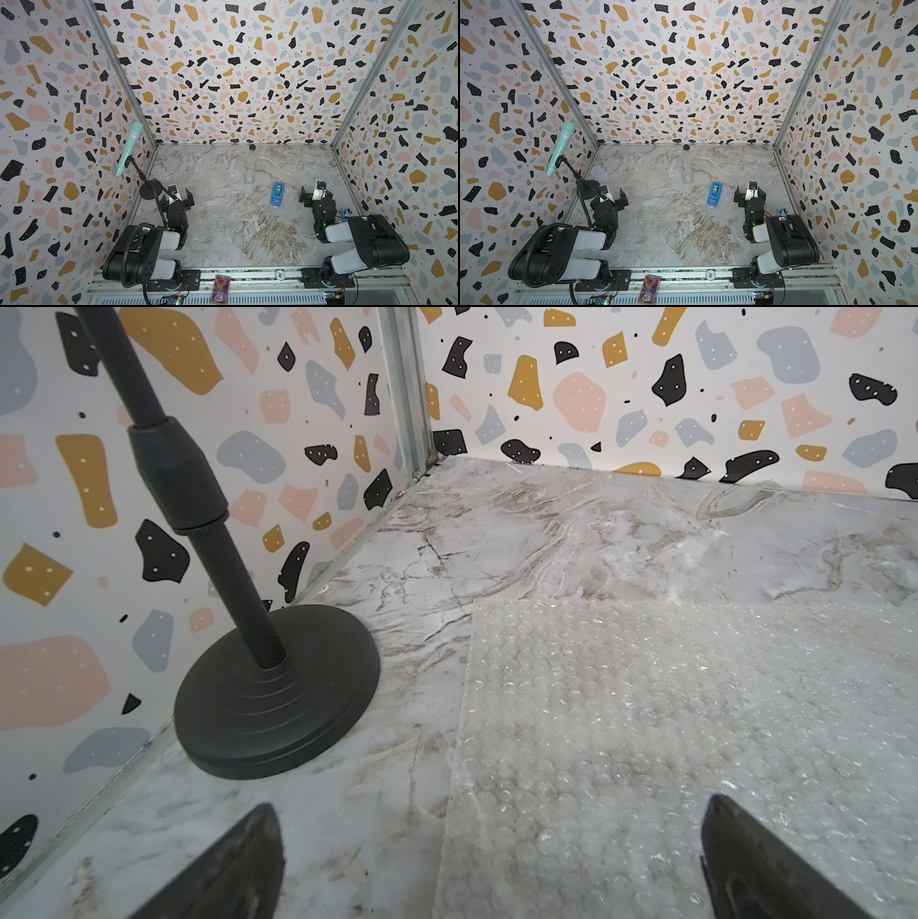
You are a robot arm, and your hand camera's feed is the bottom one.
In this picture, how far from the camera is the microphone stand at 277,701? Report lengths in mm. No need to be exact. Tell me briefly.

Somewhere near 238 mm.

left or right to line up w/ the microphone stand at 277,701? Tell me briefly.

My answer: left.

